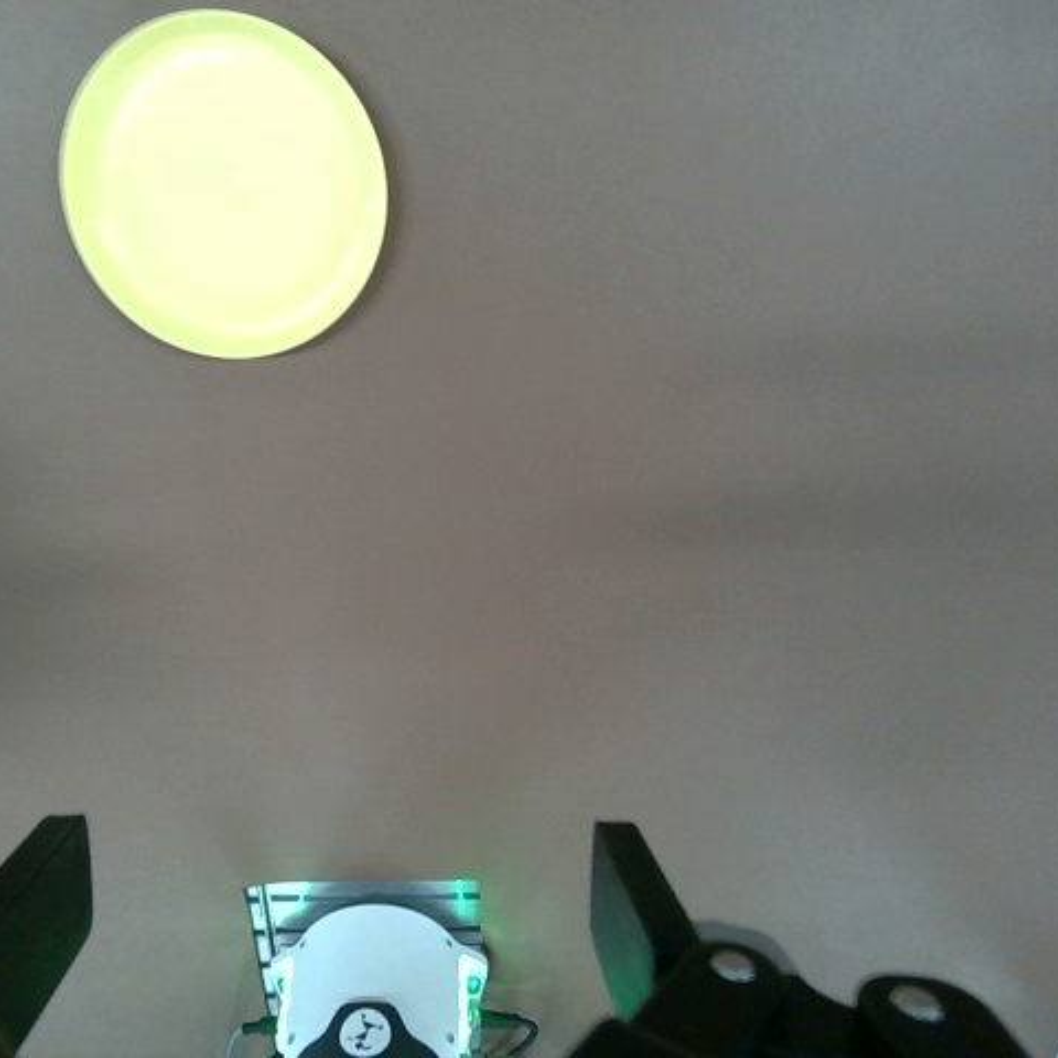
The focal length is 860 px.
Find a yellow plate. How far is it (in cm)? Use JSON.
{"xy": [223, 186], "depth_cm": 49.2}
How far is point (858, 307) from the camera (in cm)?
50.9
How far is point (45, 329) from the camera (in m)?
0.532
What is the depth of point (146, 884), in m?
0.711
